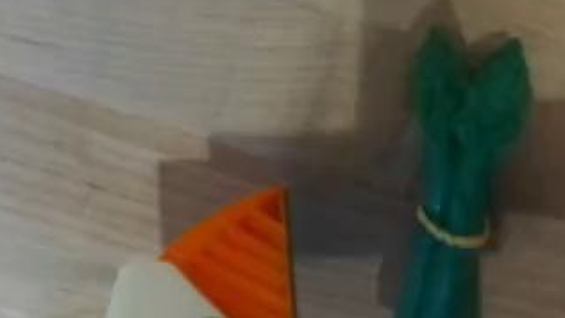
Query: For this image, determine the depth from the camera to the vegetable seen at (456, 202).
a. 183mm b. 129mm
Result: a.
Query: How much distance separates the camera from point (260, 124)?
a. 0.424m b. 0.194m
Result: b.
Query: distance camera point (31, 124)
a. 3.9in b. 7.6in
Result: b.
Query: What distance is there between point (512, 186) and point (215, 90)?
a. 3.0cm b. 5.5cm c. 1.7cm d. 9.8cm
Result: d.
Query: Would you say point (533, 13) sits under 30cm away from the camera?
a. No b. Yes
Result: b.
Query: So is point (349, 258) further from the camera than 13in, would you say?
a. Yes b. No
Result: b.
